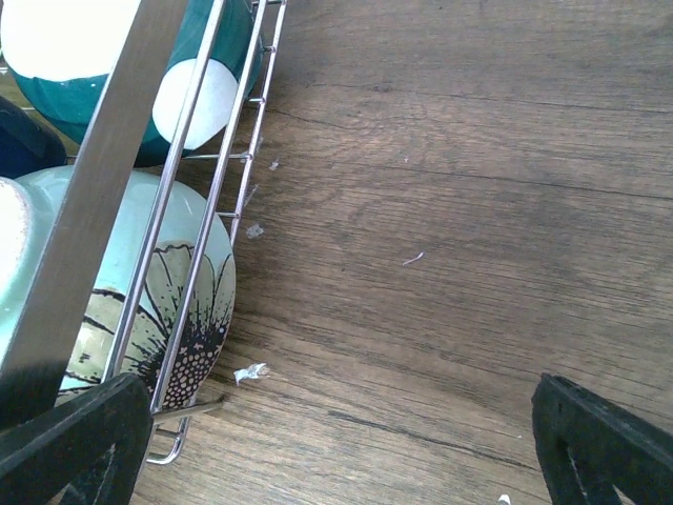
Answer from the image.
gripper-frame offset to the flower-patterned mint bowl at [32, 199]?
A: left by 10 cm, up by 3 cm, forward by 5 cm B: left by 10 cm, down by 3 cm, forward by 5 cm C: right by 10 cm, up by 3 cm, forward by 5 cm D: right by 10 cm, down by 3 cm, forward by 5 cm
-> A: left by 10 cm, up by 3 cm, forward by 5 cm
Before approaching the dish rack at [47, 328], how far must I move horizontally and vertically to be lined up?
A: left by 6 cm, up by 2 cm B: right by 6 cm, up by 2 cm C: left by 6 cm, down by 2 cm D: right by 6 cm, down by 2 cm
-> A: left by 6 cm, up by 2 cm
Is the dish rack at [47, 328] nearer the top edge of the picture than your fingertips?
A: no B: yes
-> B: yes
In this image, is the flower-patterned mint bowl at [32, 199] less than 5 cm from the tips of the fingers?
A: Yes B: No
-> B: No
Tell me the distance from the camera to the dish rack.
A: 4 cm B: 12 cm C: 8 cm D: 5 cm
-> C: 8 cm
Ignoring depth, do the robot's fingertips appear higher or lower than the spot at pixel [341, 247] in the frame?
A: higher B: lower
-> B: lower
